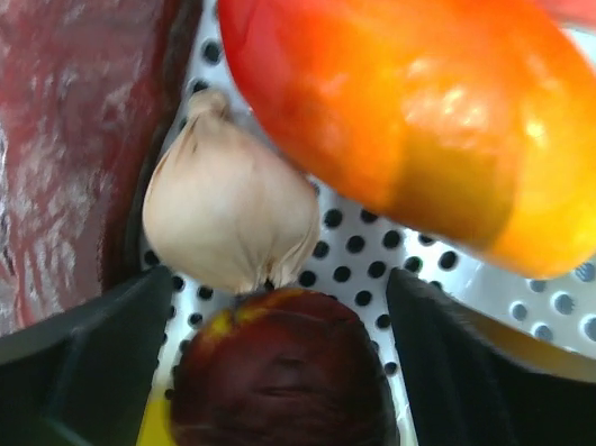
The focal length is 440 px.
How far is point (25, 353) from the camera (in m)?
0.070
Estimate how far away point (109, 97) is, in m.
0.113
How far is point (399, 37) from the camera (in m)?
0.081
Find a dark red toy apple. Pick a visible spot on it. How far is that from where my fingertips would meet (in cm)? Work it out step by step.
Where the fingertips would meet: at (276, 277), depth: about 14.9 cm
Dark red toy apple: at (281, 403), depth: about 10.8 cm
Forward = object depth - fingertip depth = 10.8 - 14.9 = -4.1 cm
Right of the fingertips: about 0.2 cm
Down from the fingertips: about 2.6 cm
Distance = sqrt(forward^2 + right^2 + down^2) = sqrt((-4.1)^2 + 0.2^2 + 2.6^2) = 4.9 cm
